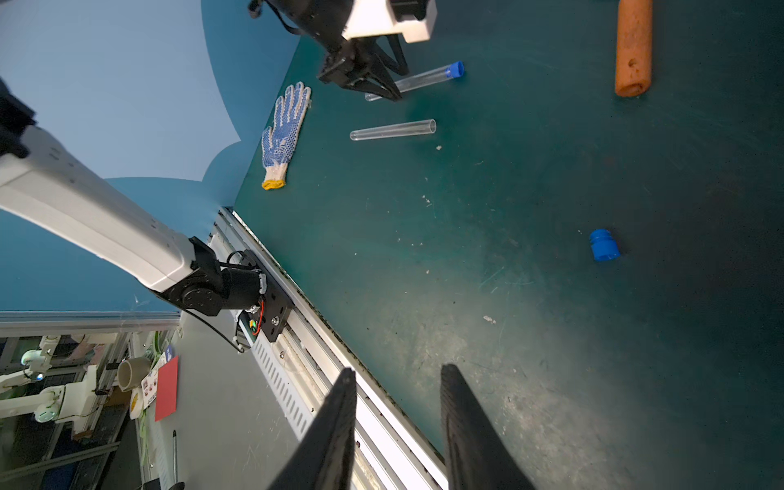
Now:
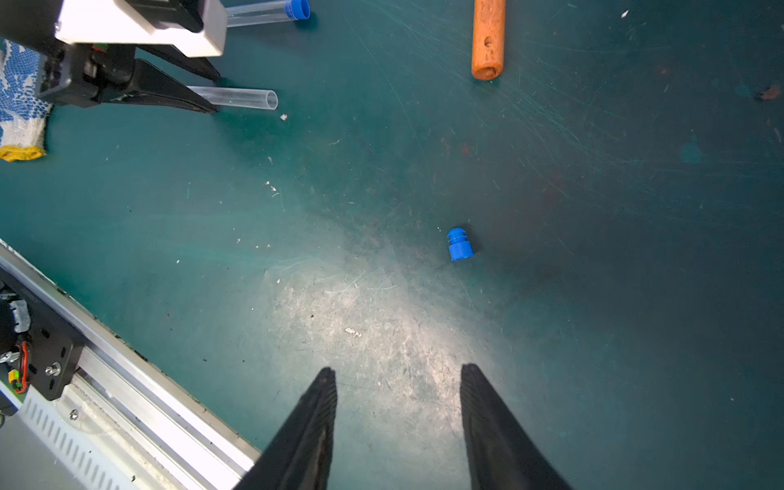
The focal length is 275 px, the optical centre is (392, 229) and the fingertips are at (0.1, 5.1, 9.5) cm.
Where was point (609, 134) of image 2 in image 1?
out of view
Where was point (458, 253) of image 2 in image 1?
[601, 252]
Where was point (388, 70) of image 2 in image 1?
[529, 102]
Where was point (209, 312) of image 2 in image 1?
[374, 293]
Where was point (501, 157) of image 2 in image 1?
[651, 163]
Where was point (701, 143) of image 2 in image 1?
out of view
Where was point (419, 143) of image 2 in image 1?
[559, 157]
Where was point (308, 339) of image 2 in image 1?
[450, 322]
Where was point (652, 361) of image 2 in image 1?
out of view
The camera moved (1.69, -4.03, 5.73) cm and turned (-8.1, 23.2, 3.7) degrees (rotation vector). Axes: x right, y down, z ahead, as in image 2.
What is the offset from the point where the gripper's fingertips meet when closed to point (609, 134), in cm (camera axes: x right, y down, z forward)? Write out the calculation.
Match in image 1: out of view, so can't triangulate
Depth: about 19.0 cm
Right of the camera: about 15.0 cm
Down from the camera: about -6.1 cm
Offset = (right, down, depth) - fingertips = (15.0, -6.1, 19.0) - (0.1, 5.1, 9.5) = (14.9, -11.2, 9.5) cm
Is that point where the fingertips would close? no
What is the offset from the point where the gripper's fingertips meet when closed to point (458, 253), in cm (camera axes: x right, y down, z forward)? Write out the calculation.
Match in image 1: (601, 252)
Lens distortion: small
With the camera's turn undone = (601, 252) rotated by (8.1, -23.2, -3.7) degrees = (461, 204)
Disparity in y = 204 - 253 = -49 px
Pixels from centre = 204 - 229 = -25 px
Depth = (focal length * move down - pixels from centre * move ahead) / disparity = (275 * (-4.03) - (-25) * 5.73) / (-49) = (-1108.25 - (-143.25)) / (-49) = -965 / (-49) = 19.7 cm
Right of the camera = (x - centre x) * depth / focal length = (458 - 392) * 19.7 / 275 = 4.7 cm
Down from the camera = (y - centre y) * depth / focal length = (253 - 229) * 19.7 / 275 = 1.7 cm
Offset = (right, down, depth) - fingertips = (4.7, 1.7, 19.7) - (0.1, 5.1, 9.5) = (4.6, -3.4, 10.2) cm
Is that point where the fingertips would close? no
